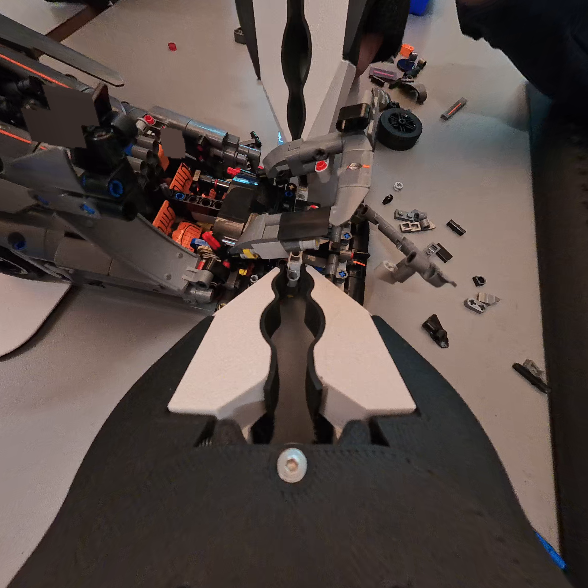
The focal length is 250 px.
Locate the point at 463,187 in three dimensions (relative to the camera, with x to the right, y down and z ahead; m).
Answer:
(0.161, -0.101, 0.235)

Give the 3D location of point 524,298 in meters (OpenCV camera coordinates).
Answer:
(0.183, 0.003, 0.196)

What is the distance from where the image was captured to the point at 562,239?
0.671ft

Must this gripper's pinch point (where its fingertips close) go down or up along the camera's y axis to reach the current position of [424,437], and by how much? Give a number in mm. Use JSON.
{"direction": "down", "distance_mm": 49}

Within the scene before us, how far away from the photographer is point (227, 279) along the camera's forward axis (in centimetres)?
14.6

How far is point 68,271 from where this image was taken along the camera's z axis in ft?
0.455

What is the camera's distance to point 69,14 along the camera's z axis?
10.70 inches

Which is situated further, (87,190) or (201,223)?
(201,223)

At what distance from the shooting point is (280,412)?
14.9 cm

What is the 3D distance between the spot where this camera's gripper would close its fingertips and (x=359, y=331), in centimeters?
7.4

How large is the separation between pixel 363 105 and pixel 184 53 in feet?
0.900

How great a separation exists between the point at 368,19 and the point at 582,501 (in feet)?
0.933

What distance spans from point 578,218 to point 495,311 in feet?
0.379

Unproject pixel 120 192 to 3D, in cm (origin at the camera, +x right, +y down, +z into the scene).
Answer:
(-6.4, -3.7, 9.1)

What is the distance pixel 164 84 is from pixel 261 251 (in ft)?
0.812

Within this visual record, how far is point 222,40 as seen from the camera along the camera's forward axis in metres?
0.283

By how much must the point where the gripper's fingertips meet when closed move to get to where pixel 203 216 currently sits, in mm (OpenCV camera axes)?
(-56, -33, 1)

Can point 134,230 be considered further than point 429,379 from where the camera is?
Yes

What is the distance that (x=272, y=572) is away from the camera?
37mm

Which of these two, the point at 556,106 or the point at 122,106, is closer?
the point at 122,106

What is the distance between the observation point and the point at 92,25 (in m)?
0.268

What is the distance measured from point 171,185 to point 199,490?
15.3 centimetres

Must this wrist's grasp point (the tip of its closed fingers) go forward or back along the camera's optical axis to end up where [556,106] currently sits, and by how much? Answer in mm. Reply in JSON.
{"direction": "forward", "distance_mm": 115}

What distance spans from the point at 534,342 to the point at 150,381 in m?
0.246

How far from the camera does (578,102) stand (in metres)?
0.234

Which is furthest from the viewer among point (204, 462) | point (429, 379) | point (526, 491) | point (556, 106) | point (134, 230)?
point (556, 106)

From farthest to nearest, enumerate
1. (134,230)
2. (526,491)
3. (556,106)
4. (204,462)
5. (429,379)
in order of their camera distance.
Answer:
(556,106) → (526,491) → (134,230) → (429,379) → (204,462)
